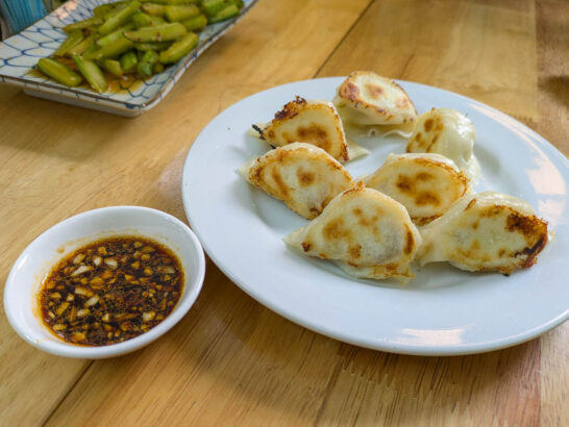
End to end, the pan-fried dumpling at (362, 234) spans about 7.9 cm.
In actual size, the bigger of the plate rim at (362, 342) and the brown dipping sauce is the plate rim.
